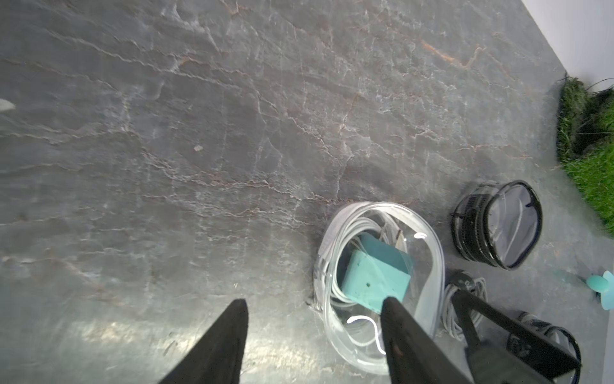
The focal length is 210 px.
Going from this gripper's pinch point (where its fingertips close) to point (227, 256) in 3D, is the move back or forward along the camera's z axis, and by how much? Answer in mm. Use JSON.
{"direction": "forward", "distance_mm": 50}

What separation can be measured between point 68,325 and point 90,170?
0.08 m

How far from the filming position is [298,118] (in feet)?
0.55

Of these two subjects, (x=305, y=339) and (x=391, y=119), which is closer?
(x=305, y=339)

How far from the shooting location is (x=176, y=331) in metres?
0.13

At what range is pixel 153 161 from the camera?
0.422ft

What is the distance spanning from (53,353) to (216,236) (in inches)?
3.56

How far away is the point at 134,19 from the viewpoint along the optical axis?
12.6 cm

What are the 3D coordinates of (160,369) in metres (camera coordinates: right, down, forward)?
(-0.089, 0.101, 0.128)

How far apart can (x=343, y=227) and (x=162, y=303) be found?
0.12 metres

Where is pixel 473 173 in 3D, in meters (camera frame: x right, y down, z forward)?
(0.202, -0.018, 0.266)

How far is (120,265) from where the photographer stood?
12.1 cm

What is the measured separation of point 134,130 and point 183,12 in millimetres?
76

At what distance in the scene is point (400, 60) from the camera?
0.711 feet

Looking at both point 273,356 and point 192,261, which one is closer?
point 192,261

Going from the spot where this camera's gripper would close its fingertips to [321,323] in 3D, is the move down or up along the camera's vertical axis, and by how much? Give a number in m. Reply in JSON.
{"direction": "down", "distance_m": 0.051}

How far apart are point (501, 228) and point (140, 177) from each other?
31.7 centimetres

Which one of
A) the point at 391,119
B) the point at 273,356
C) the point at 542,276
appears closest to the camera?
the point at 273,356

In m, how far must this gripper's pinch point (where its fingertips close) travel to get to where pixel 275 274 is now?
0.07

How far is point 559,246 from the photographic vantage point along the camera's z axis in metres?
0.37

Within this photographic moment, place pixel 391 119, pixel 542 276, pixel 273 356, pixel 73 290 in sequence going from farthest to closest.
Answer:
pixel 542 276 → pixel 391 119 → pixel 273 356 → pixel 73 290

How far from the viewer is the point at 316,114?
0.576 ft

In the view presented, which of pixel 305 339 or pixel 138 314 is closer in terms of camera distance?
pixel 138 314

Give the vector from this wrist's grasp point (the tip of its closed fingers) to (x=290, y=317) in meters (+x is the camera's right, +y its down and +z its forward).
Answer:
(-0.015, 0.040, 0.068)

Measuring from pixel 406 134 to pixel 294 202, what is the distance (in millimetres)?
136

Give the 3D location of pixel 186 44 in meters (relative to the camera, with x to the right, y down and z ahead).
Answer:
(-0.079, -0.086, 0.137)

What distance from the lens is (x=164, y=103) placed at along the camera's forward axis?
0.13 m
